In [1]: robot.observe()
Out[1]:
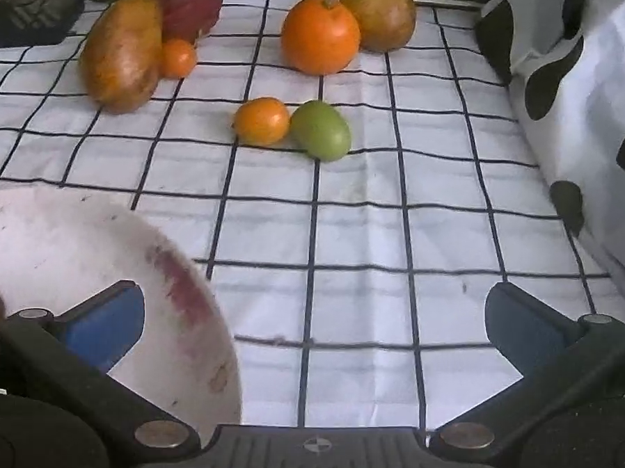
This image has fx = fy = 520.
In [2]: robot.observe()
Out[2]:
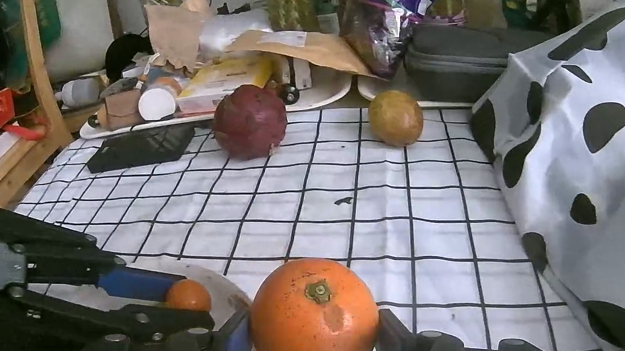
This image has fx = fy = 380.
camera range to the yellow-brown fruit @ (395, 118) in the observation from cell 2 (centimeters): 34
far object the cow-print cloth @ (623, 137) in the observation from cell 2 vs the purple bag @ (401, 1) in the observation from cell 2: purple bag
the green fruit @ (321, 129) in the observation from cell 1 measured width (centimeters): 4
